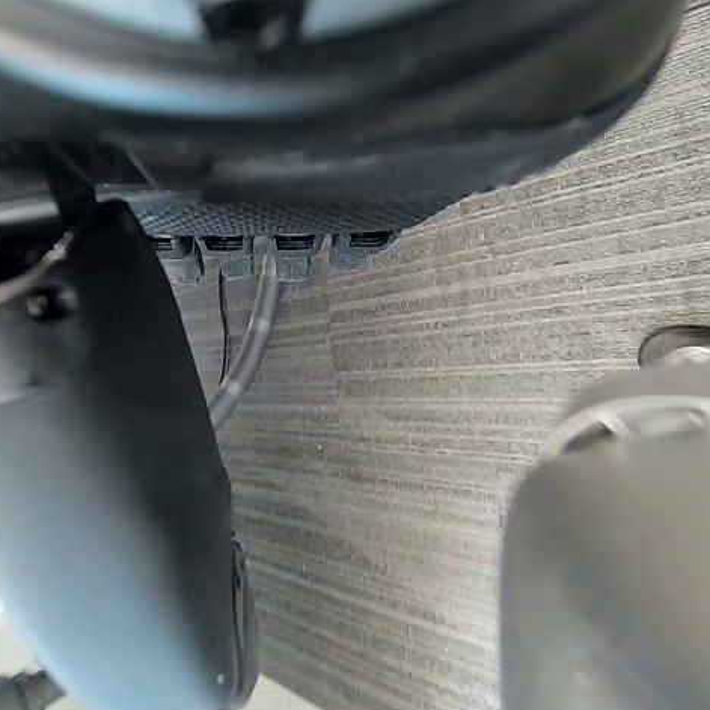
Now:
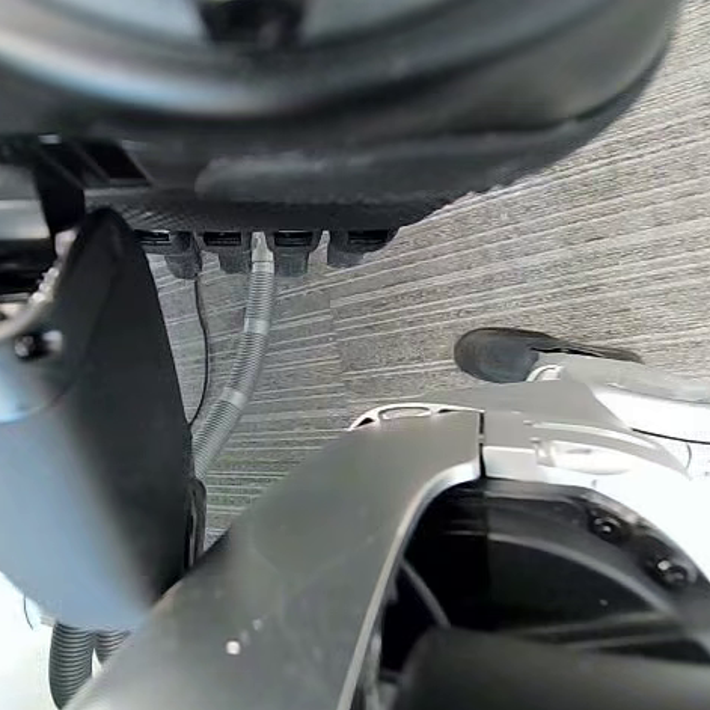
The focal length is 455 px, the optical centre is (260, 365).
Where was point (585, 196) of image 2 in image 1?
[556, 221]
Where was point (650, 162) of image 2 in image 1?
[621, 190]
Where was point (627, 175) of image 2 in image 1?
[596, 202]
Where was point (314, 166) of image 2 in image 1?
on the gripper
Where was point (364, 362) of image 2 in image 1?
[352, 364]
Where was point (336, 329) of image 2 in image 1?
[332, 331]
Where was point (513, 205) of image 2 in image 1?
[490, 227]
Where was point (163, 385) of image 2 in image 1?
on the gripper
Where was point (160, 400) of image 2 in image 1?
on the gripper
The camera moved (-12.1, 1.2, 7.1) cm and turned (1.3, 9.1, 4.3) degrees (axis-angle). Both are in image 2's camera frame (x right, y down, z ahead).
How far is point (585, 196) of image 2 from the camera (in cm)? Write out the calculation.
Same point in image 1: (556, 221)
Lens distortion: small
Corrected for the turn = (556, 221) rotated by (-1.3, -9.1, -4.3) degrees = (451, 226)
Parallax in x = 451 − 585 = -134 px
Pixels from centre = 451 − 260 = 191 px
Depth = (focal length × move right − pixels from centre × move ahead) ÷ parallax = (455 × (-12.1) − 191 × 7.1) ÷ (-134) = (-5505.5 − 1356.1) ÷ (-134) = -6861.6 ÷ (-134) = 51.2 cm
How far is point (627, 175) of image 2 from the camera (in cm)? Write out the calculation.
Same point in image 1: (596, 202)
Lens distortion: small
Corrected for the turn = (596, 202) rotated by (-1.3, -9.1, -4.3) degrees = (482, 208)
Parallax in x = 482 − 627 = -145 px
Pixels from centre = 482 − 260 = 222 px
Depth = (focal length × move right − pixels from centre × move ahead) ÷ parallax = (455 × (-12.1) − 222 × 7.1) ÷ (-145) = (-5505.5 − 1576.2) ÷ (-145) = -7081.7 ÷ (-145) = 48.8 cm
